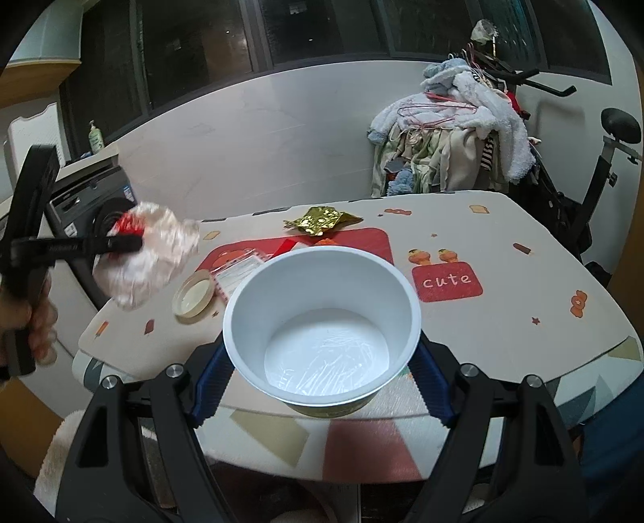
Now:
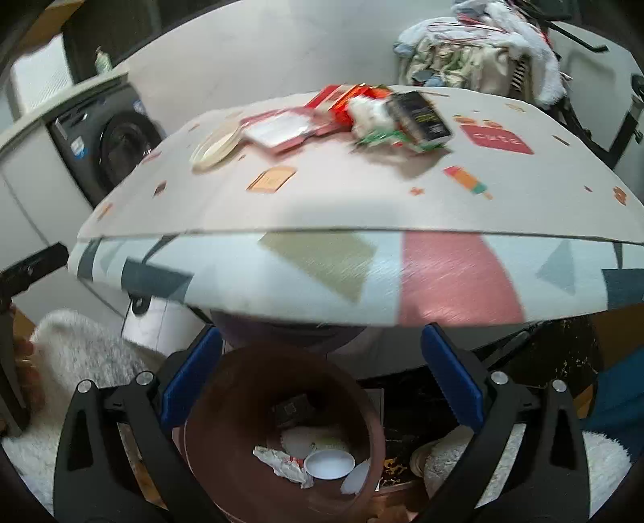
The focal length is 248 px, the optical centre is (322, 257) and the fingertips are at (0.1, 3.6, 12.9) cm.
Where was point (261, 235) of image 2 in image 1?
[232, 410]
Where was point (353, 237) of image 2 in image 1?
[295, 422]
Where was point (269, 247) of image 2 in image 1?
[237, 421]
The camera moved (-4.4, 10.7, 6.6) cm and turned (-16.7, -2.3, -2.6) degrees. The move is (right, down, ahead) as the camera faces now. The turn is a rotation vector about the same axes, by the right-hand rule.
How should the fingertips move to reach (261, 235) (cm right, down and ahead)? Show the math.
Match in image 1: (232, 410)
Lens distortion: too large to triangulate
Estimated depth ≈ 18.8 cm
Right of the camera ≈ -4.8 cm
Down from the camera ≈ -1.7 cm
From the fingertips = (right, down, depth) - fingertips = (-4.8, -1.7, 18.8) - (0.1, 3.6, 12.9) = (-4.9, -5.3, 5.9) cm
If I closed now, would that point be between the fingertips? no
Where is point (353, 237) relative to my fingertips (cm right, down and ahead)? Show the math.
Match in image 1: (295, 422)
Lens distortion: too large to triangulate
Estimated depth ≈ 16.9 cm
Right of the camera = (x - centre x) · depth / focal length = (353 - 322) · 16.9 / 248 = 2.1 cm
Down from the camera = (y - centre y) · depth / focal length = (237 - 257) · 16.9 / 248 = -1.4 cm
From the fingertips = (right, down, depth) - fingertips = (2.1, -1.4, 16.9) - (0.1, 3.6, 12.9) = (2.0, -5.0, 4.0) cm
If I closed now, would that point be between the fingertips? no
